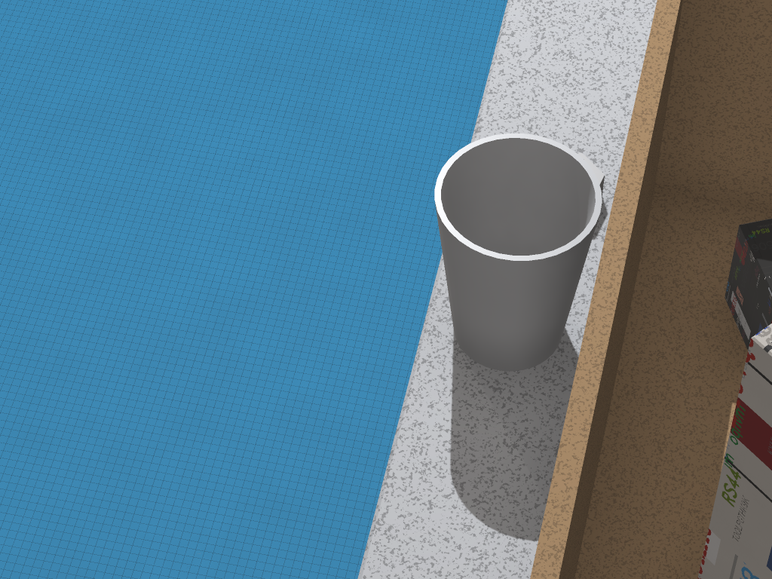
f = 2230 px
What's the camera's distance to the point at (491,453)?
Answer: approximately 42.0 inches
What's the camera's distance to the cup seen at (514,218)?
Answer: approximately 43.0 inches
What's the camera's distance to the point at (715,474)?
Answer: approximately 41.6 inches
What's the camera's distance to the point at (672,264)?
Answer: approximately 44.6 inches
What's the camera's distance to the point at (302,473)?
Answer: approximately 84.8 inches
What's the camera's distance to the point at (724,52)?
Answer: approximately 42.2 inches
How far is the cup seen at (514,218) away from the point at (302,473)?
Answer: approximately 43.0 inches
Tell me how far into the scene the point at (26,254) sits, measured from the camera.
Answer: approximately 91.3 inches
